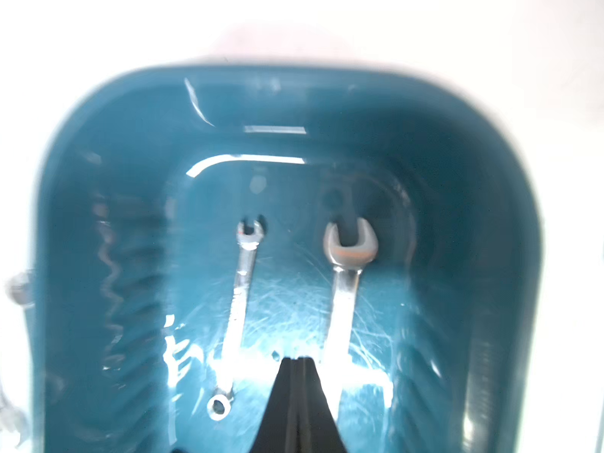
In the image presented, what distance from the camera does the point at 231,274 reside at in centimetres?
14.6

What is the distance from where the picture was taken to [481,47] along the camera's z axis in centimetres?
12.9

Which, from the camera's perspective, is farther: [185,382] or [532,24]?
[185,382]

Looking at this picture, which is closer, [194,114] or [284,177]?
[194,114]

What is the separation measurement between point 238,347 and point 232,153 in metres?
0.104

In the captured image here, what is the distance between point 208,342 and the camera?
0.152 m

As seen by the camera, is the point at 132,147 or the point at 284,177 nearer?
the point at 132,147

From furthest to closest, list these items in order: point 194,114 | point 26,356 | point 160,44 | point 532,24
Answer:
point 26,356 > point 160,44 > point 532,24 > point 194,114

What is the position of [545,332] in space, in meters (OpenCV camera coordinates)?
(0.123, 0.050, 0.135)

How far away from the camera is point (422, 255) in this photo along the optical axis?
0.130m

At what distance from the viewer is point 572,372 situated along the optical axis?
0.135 meters

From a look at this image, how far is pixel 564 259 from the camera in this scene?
5.16 inches

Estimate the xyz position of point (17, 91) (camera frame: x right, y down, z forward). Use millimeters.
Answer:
(-188, -83, 160)

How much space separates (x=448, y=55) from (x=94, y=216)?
0.594 ft

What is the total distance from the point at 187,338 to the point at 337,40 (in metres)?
0.180

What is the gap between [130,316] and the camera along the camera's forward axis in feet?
0.437

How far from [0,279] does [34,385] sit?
4.96 inches

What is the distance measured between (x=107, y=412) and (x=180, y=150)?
13.2 cm

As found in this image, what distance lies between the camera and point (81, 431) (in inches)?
4.68

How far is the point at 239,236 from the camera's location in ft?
0.467

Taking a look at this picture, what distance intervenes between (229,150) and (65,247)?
81mm

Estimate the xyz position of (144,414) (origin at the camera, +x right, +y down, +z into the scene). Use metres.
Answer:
(-0.094, 0.104, 0.148)

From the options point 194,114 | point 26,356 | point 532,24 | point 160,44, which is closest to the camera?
point 194,114
